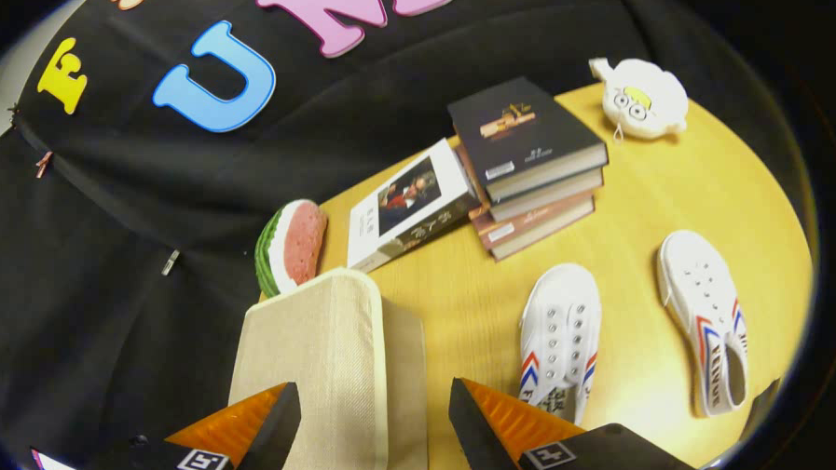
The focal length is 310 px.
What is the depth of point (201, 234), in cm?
100.5
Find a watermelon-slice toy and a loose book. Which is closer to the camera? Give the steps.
Watermelon-slice toy: at (293, 246), depth ≈ 62.6 cm
Loose book: at (410, 214), depth ≈ 49.7 cm
Compare the depths: 49.7 < 62.6
Closer: loose book
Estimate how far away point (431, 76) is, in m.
0.60
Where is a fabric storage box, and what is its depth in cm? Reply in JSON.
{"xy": [339, 372], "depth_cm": 26.2}
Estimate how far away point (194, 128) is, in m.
0.69
